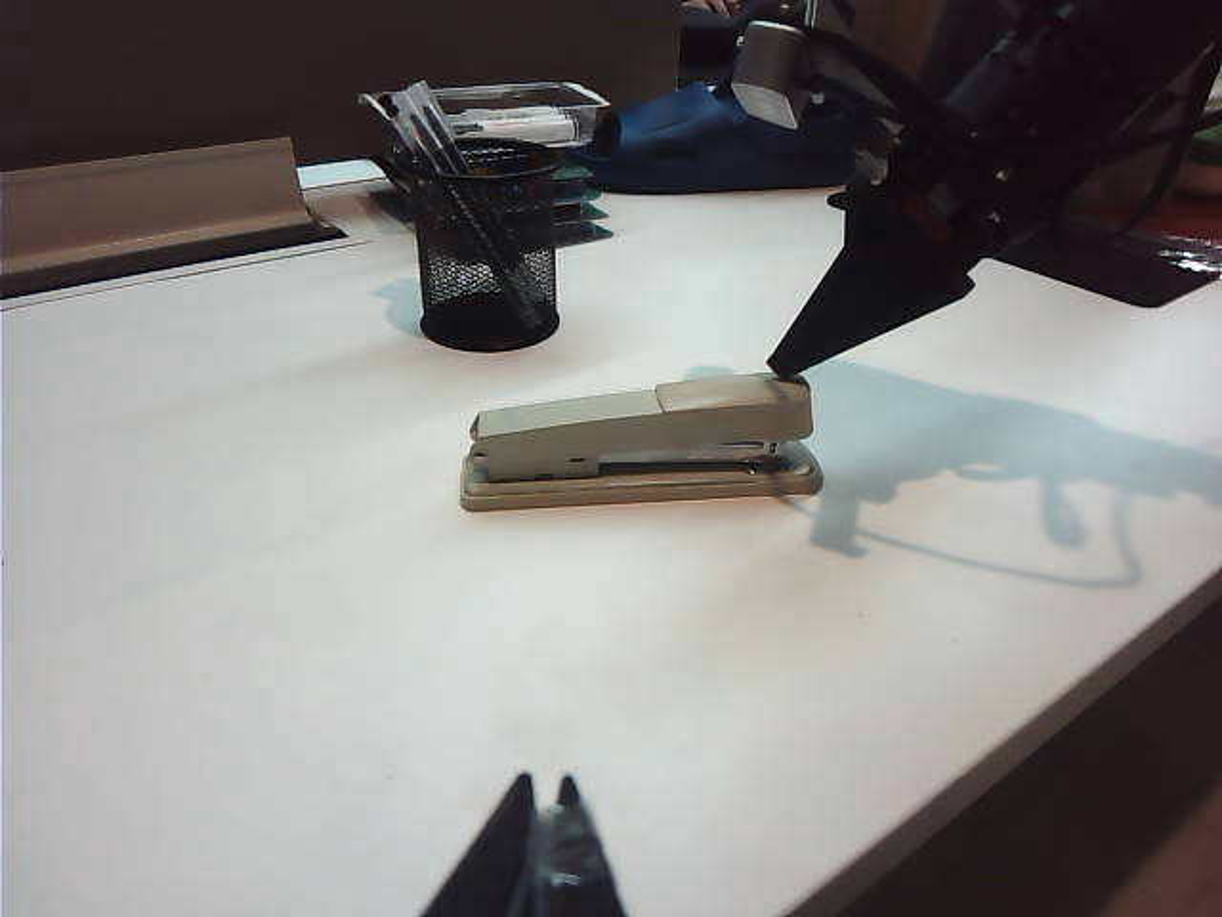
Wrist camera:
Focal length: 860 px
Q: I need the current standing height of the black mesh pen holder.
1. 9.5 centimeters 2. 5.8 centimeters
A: 1. 9.5 centimeters
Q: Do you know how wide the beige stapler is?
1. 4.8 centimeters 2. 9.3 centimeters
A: 1. 4.8 centimeters
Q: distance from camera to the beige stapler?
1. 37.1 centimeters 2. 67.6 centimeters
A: 1. 37.1 centimeters
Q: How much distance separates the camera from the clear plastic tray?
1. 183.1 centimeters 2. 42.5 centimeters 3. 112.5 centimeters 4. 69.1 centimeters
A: 4. 69.1 centimeters
